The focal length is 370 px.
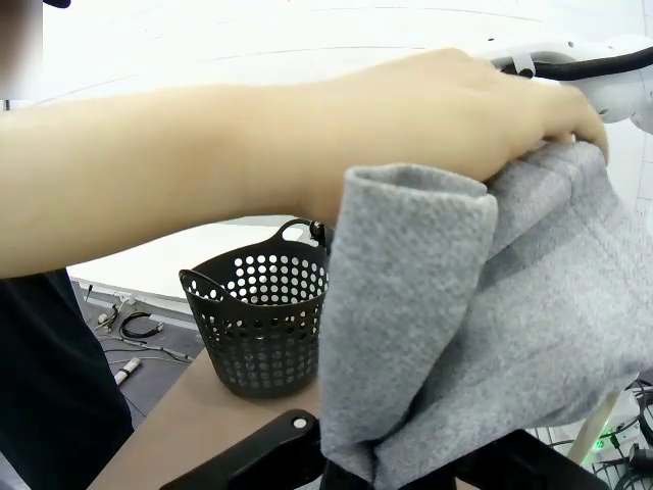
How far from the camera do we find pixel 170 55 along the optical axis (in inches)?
66.37

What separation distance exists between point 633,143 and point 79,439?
2219 millimetres

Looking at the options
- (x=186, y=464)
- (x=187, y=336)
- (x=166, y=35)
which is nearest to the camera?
(x=186, y=464)

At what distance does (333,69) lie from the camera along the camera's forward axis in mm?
1579

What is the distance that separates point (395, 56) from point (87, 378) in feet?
5.413

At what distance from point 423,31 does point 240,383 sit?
5.289ft

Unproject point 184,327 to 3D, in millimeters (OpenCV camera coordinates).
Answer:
(-914, 498, 2222)

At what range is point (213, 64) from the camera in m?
1.671

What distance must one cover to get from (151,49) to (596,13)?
2348 millimetres

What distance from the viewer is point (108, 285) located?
0.964 meters

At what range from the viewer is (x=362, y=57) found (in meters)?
1.535

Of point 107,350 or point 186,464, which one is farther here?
point 107,350

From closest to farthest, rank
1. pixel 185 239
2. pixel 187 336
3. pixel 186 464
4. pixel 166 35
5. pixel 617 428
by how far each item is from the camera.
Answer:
pixel 186 464, pixel 617 428, pixel 185 239, pixel 166 35, pixel 187 336

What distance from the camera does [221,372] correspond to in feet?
1.842

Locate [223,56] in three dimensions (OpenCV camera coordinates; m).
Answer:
(-0.519, -0.980, 1.649)

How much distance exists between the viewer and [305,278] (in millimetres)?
683

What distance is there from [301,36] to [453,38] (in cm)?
71.3

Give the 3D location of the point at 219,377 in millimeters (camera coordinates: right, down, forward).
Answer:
(-180, 215, 582)

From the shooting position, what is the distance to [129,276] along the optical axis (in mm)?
1004

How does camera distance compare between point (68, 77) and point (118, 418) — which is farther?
point (68, 77)

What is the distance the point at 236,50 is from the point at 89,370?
1.665 m

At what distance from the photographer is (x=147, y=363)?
6.192ft

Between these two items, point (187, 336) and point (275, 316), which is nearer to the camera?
point (275, 316)
